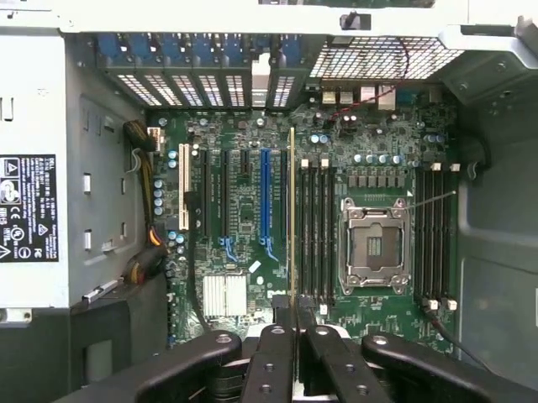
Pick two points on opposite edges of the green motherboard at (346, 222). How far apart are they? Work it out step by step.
Physical size ≈ 31.1 cm
Opposite edges: (160, 224), (454, 222)
Size in pixels = √((454 − 160)² + (224 − 222)²) = 294 px
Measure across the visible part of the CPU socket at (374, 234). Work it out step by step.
Physical size ≈ 8.3 cm
Opposite edges: (374, 207), (374, 286)
Size in pixels = 286 − 207 = 79 px
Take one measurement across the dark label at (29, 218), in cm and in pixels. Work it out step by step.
Physical size ≈ 6.3 cm
Opposite edges: (29, 155), (29, 261)
Size in pixels = 261 − 155 = 106 px
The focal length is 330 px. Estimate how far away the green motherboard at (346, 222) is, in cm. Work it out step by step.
Depth = focal length × physical size / size in pixels = 330 × 31.1 / 294 = 34.9 cm
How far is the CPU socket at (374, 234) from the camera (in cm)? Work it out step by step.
Depth = focal length × physical size / size in pixels = 330 × 8.3 / 79 = 34.7 cm
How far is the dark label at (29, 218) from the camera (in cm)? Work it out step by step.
Depth = focal length × physical size / size in pixels = 330 × 6.3 / 106 = 19.6 cm
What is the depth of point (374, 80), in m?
0.311
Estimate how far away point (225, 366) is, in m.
0.094
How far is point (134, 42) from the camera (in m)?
0.217
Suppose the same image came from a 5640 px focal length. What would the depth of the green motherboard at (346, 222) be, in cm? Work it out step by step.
Depth = focal length × physical size / size in pixels = 5640 × 31.1 / 294 = 596.6 cm
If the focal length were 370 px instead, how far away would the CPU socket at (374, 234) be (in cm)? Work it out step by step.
Depth = focal length × physical size / size in pixels = 370 × 8.3 / 79 = 38.9 cm
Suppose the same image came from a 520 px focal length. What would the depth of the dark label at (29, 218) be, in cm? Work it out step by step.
Depth = focal length × physical size / size in pixels = 520 × 6.3 / 106 = 30.9 cm
